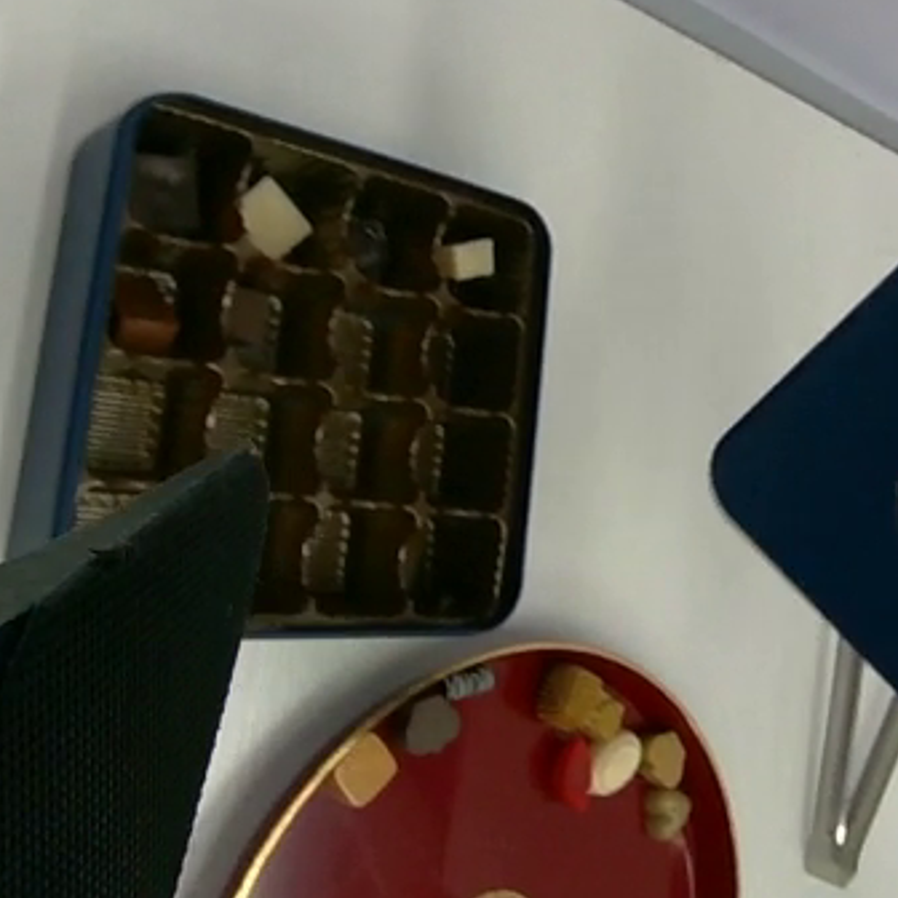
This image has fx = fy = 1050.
> From this vantage point, how far off is the plate @ (469, 827)? Reply in plain English.
About 47.4 cm.
> From fingertips to the chocolates @ (608, 755), what's the distance? Reply in plain English.
About 41.1 cm straight-line.
> How far is the tin @ (54, 394) from me, looking through this camera? Reply in plain English.
34.4 cm.
